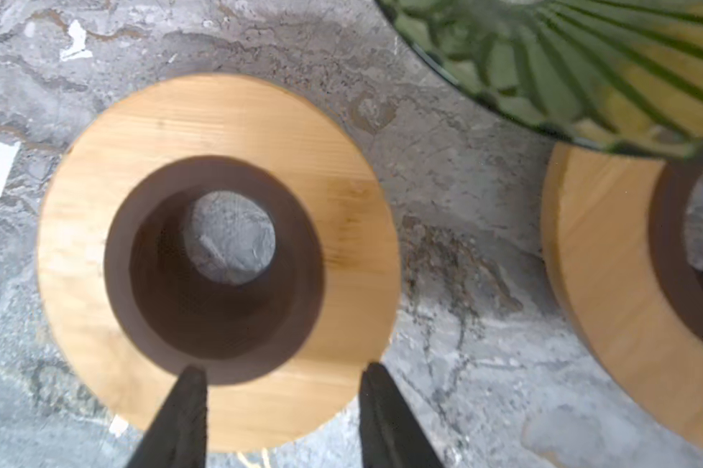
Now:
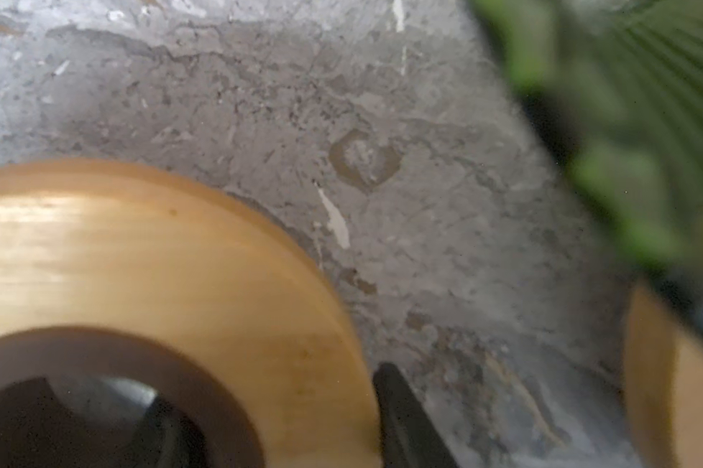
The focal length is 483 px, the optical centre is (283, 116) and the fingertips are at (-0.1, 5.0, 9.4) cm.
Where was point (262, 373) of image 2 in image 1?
[327, 202]
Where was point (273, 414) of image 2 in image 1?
[332, 234]
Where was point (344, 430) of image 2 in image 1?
[376, 253]
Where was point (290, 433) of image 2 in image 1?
[342, 249]
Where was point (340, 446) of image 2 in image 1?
[373, 264]
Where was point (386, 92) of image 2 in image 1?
[384, 67]
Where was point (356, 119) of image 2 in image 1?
[365, 85]
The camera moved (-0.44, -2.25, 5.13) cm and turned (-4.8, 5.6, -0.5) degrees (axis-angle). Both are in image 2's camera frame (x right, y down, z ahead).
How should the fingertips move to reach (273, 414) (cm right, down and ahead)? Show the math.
In image 1: (332, 234)
Lens distortion: small
Corrected for the turn = (332, 234) rotated by (4.8, -5.6, 0.5) degrees = (283, 192)
Shift in y = 192 − 414 = -222 px
Pixels from centre = 192 − 116 = 76 px
Depth = (focal length × move down − pixels from centre × move ahead) ÷ shift = (483 × (-2.25) − 76 × 5.13) ÷ (-222) = (-1086.75 − 389.88) ÷ (-222) = -1476.63 ÷ (-222) = 6.7 cm
Right of the camera ≈ -0.1 cm
Down from the camera ≈ 3.9 cm
Offset = (right, down, depth) − fingertips = (-0.1, 3.9, 6.7) − (-0.1, 5.0, 9.4) = (0.0, -1.1, -2.7) cm
Would the fingertips close on that exact spot? no
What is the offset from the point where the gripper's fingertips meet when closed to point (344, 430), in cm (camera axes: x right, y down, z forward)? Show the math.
In image 1: (376, 253)
Lens distortion: small
Corrected for the turn = (376, 253) rotated by (4.8, -5.6, 0.5) degrees = (325, 209)
Shift in y = 209 − 430 = -221 px
Pixels from centre = 209 − 116 = 93 px
Depth = (focal length × move down − pixels from centre × move ahead) ÷ shift = (483 × (-2.25) − 93 × 5.13) ÷ (-221) = (-1086.75 − 477.09) ÷ (-221) = -1563.84 ÷ (-221) = 7.1 cm
Right of the camera ≈ 0.9 cm
Down from the camera ≈ 4.3 cm
Offset = (right, down, depth) − fingertips = (0.9, 4.3, 7.1) − (-0.1, 5.0, 9.4) = (1.0, -0.7, -2.3) cm
Would the fingertips close on that exact spot? maybe
